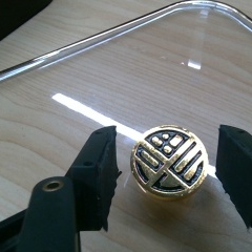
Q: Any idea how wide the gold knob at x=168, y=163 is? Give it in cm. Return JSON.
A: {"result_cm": 2.8}
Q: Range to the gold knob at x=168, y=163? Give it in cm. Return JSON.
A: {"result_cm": 9.3}
